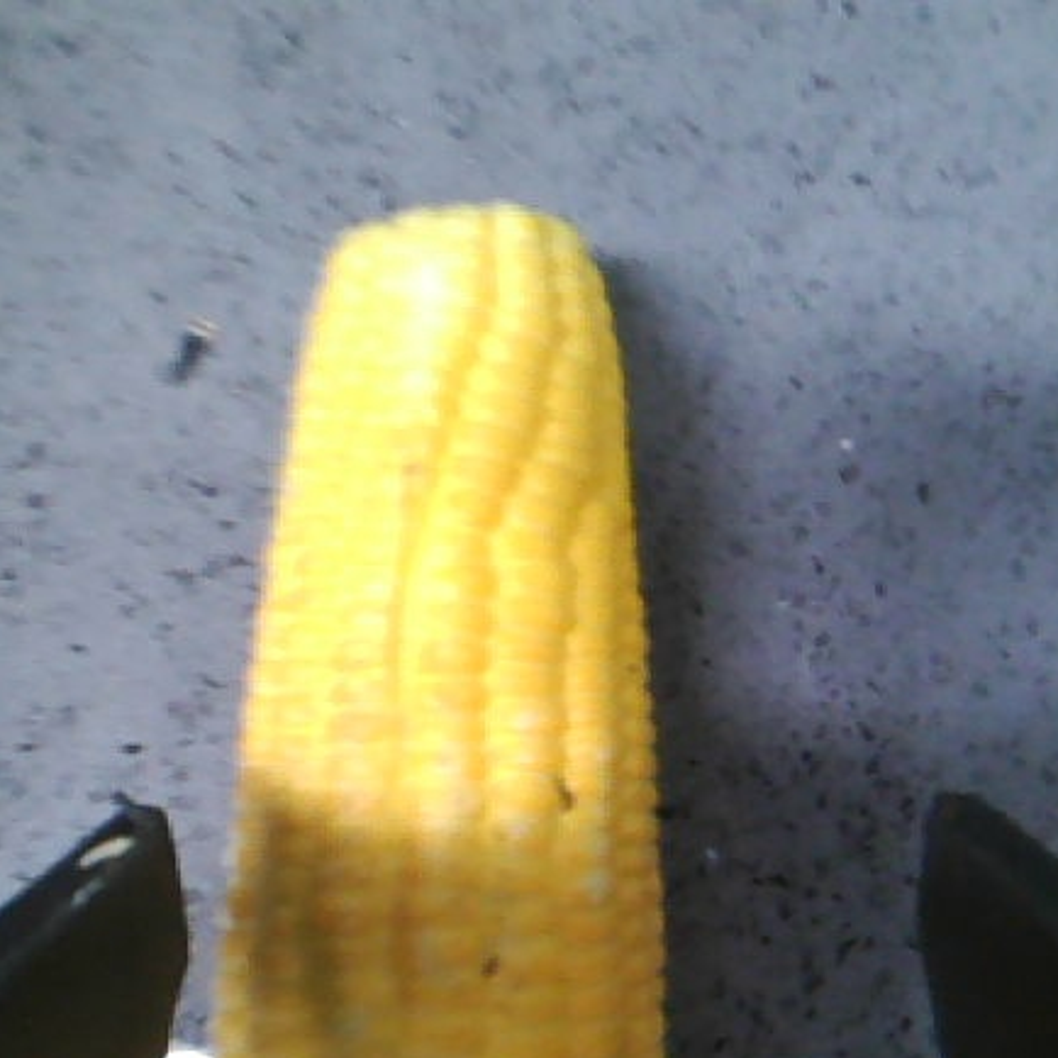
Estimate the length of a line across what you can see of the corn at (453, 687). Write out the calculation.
True size ≈ 4.5 cm
Endpoints: (249, 687), (644, 687)
Size in the image = 644 − 249 = 395 px
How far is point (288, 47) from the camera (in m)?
0.19
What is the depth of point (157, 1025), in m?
0.10
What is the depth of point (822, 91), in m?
0.20
